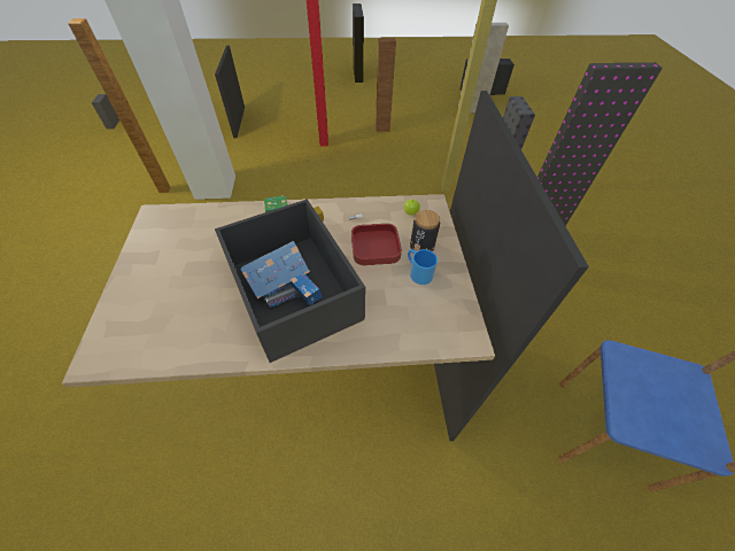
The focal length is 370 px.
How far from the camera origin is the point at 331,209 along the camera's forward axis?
141.4 centimetres

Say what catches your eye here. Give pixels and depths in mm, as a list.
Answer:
- can (280, 296): 1099 mm
- box (275, 269): 1073 mm
- tray (376, 243): 1303 mm
- mug (425, 261): 1217 mm

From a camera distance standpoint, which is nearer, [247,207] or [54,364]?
[247,207]

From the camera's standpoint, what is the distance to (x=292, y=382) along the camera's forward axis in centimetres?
193.1

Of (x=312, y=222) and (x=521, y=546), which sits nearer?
(x=312, y=222)

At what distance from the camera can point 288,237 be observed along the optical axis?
1258 millimetres

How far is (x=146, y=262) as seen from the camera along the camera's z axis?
1236mm

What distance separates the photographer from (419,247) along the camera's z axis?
1.243 meters

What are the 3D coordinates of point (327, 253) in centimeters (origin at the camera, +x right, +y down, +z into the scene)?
(-12.6, -7.1, 116.7)

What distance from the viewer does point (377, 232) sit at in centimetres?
133.8

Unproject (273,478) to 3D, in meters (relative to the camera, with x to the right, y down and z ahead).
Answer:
(-0.422, 0.914, 1.657)

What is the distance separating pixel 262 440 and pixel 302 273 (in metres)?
1.076

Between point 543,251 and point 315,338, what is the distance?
24.93 inches

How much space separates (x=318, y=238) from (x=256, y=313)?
1.018 feet

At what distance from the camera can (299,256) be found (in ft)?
3.559

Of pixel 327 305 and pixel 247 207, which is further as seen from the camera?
pixel 247 207

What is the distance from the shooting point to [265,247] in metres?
1.240

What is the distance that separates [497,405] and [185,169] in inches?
98.95
